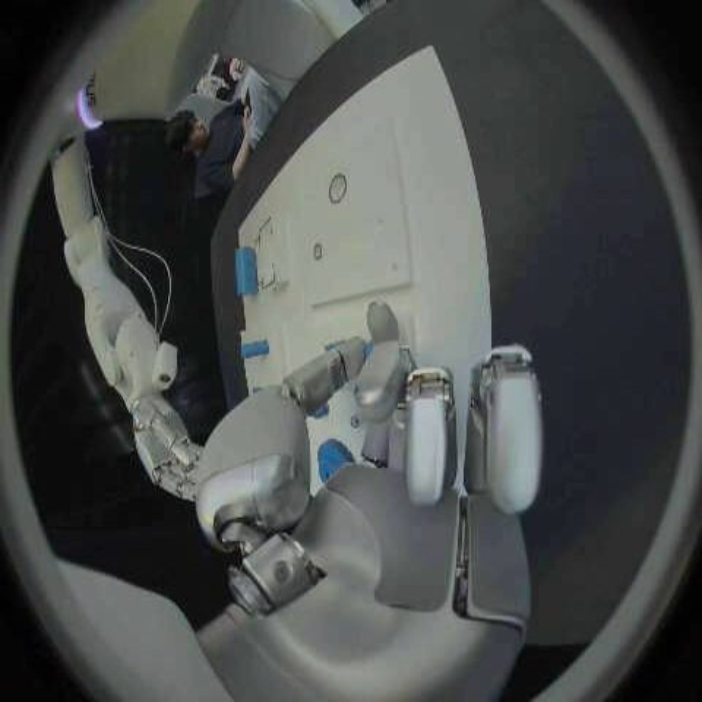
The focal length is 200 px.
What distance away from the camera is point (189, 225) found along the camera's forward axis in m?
0.846

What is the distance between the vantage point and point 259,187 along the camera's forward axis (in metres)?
0.272

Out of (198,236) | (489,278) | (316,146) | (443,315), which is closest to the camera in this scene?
(489,278)

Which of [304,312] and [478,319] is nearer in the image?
[478,319]

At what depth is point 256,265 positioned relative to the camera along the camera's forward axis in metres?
0.277

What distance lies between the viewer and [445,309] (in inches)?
4.70

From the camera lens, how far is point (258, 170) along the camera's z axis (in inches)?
10.82

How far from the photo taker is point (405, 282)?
0.131m

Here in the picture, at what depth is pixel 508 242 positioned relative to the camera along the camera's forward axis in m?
0.088

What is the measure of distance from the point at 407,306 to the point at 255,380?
28.3cm

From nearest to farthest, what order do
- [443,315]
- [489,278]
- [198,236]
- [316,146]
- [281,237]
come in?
1. [489,278]
2. [443,315]
3. [316,146]
4. [281,237]
5. [198,236]

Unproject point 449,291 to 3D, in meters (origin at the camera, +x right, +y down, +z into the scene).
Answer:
(0.061, -0.031, 0.116)

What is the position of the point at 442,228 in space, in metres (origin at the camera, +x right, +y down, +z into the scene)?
(0.057, -0.064, 0.112)

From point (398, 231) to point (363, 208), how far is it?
37 millimetres

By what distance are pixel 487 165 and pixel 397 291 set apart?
9.4 cm

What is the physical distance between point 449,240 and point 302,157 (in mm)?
195

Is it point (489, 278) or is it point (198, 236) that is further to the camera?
point (198, 236)

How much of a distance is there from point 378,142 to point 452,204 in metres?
0.078

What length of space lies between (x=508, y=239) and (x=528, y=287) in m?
0.025

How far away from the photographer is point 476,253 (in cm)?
10.2

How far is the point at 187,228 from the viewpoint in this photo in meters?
0.840

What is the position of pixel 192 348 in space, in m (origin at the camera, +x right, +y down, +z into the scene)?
(-0.810, -0.013, 0.804)

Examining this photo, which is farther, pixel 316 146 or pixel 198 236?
pixel 198 236
